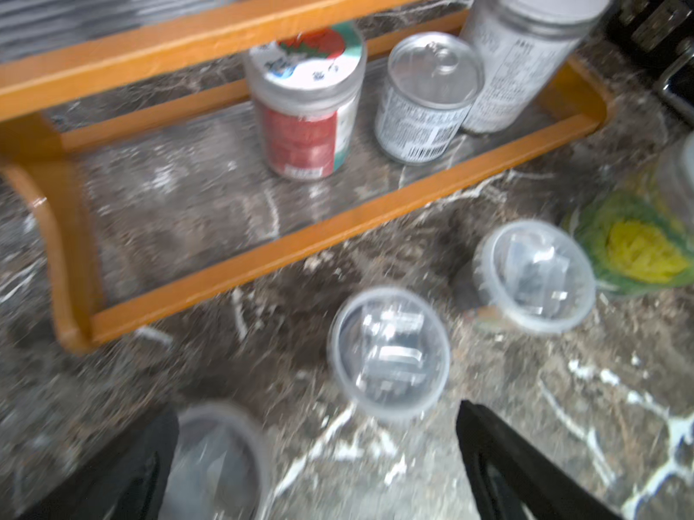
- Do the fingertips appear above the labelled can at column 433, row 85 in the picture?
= no
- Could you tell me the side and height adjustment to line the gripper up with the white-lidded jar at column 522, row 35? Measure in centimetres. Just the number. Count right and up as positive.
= [+14.3, +12.3]
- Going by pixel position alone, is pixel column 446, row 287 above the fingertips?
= yes
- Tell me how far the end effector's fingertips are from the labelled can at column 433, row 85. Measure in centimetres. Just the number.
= 22.8
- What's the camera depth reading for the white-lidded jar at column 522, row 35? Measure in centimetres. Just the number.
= 20.2
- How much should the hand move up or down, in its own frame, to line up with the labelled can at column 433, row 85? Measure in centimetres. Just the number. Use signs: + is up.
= +9.4
